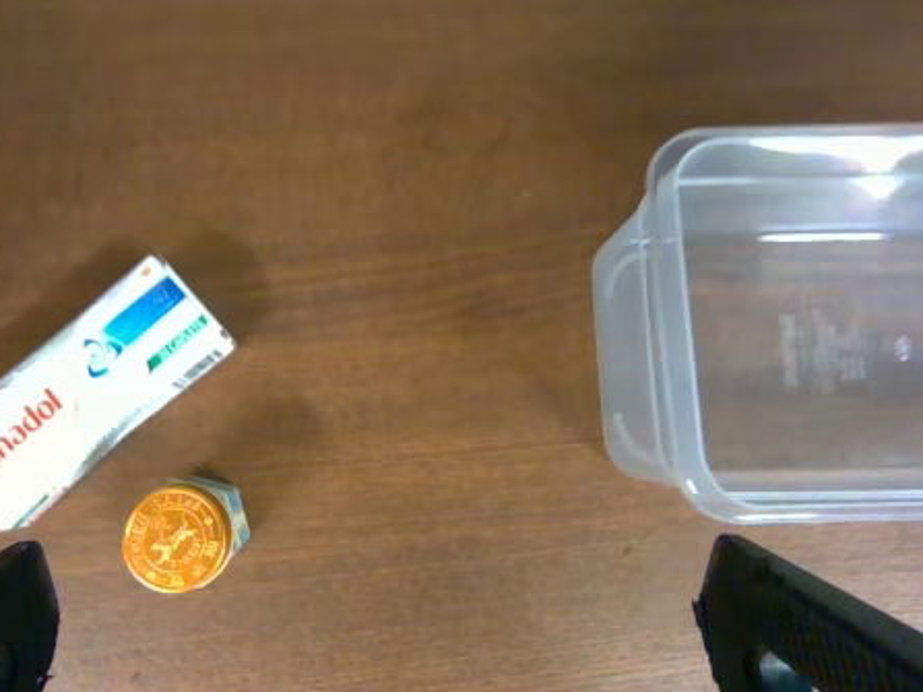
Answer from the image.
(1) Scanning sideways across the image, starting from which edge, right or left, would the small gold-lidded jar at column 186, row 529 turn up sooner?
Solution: left
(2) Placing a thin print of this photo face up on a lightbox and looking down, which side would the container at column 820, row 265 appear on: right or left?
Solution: right
